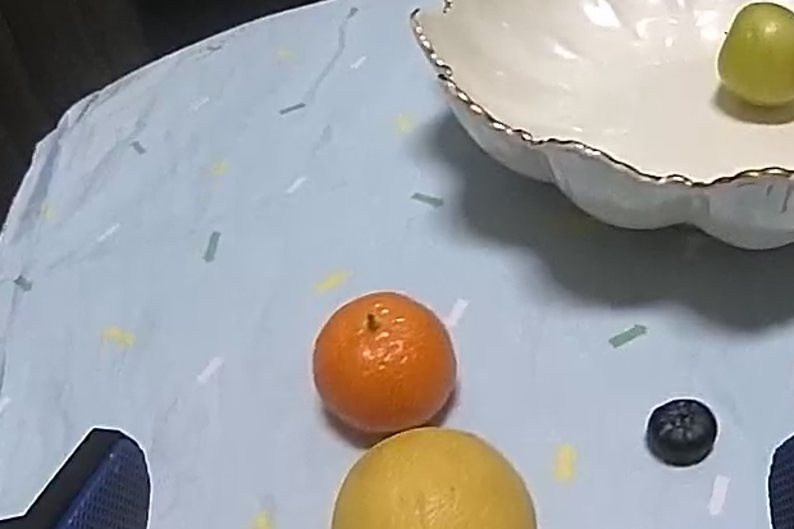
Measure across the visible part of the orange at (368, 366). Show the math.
Actual span: about 4.6 cm
Opposite edges: (314, 381), (452, 344)
Span in pixels = sqrt((452 - 314)^2 + (381 - 344)^2) = 143 px
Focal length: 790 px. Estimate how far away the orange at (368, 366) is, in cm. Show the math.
Distance from the camera = focal length * actual span / span in pixels = 790 * 4.6 / 143 = 25.4 cm
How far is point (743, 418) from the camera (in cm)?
23.7
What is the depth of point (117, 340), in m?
0.301
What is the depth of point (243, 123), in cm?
41.8
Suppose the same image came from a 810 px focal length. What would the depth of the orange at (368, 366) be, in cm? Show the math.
Distance from the camera = focal length * actual span / span in pixels = 810 * 4.6 / 143 = 26.1 cm
